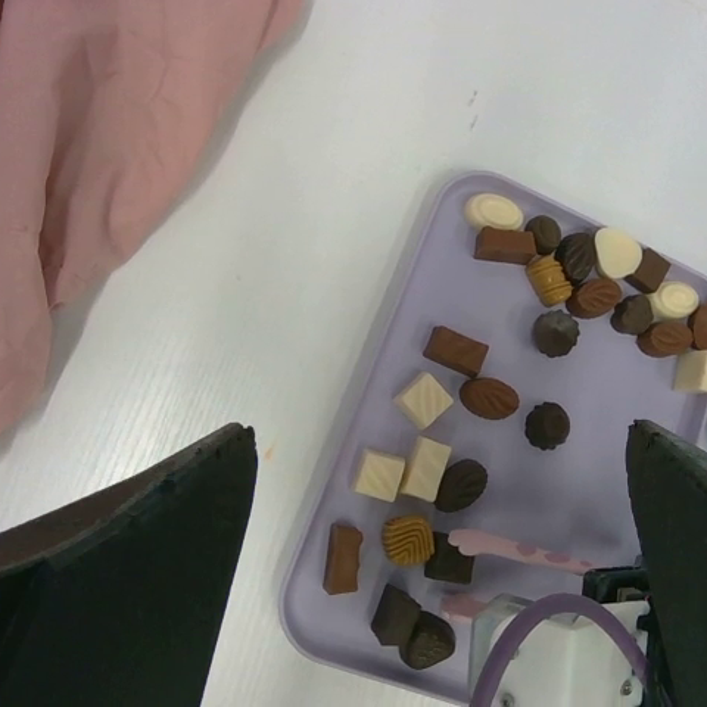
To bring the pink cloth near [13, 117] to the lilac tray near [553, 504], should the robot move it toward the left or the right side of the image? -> right
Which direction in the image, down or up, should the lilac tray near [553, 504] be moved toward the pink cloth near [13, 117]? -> up
